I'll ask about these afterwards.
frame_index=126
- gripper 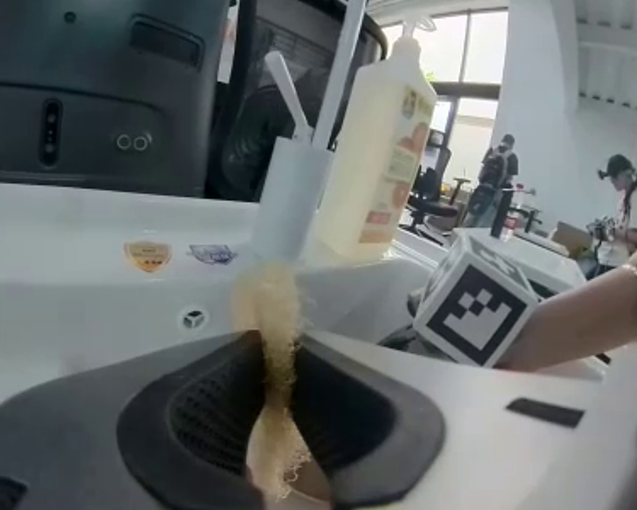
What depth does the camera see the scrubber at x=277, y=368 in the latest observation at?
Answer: About 0.101 m
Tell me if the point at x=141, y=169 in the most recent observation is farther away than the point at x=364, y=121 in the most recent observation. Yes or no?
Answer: Yes
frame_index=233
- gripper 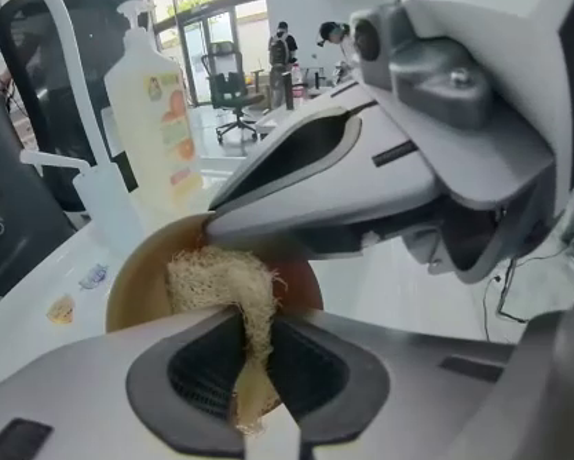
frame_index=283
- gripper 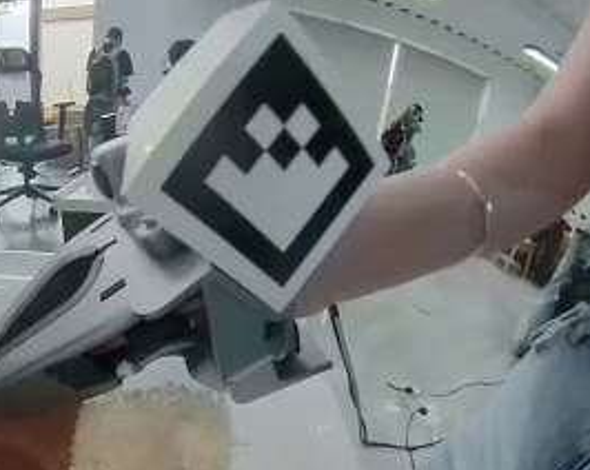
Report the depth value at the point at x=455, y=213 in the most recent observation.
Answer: About 0.205 m
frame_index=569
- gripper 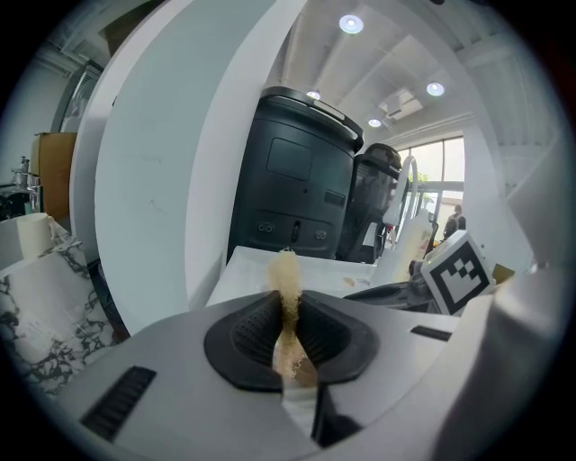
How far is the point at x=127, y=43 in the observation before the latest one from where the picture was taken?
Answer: About 3.698 m
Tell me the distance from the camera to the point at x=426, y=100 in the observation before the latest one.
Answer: About 4.849 m
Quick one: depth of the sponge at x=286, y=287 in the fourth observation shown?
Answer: About 0.091 m
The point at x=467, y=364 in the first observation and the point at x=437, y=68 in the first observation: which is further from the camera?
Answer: The point at x=437, y=68 in the first observation
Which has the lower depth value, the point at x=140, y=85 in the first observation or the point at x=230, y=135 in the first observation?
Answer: The point at x=140, y=85 in the first observation
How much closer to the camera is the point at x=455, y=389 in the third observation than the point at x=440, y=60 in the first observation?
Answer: 2.316 m
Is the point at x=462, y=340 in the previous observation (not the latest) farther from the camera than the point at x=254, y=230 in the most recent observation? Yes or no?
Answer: Yes
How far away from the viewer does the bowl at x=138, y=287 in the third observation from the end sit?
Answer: About 0.086 m
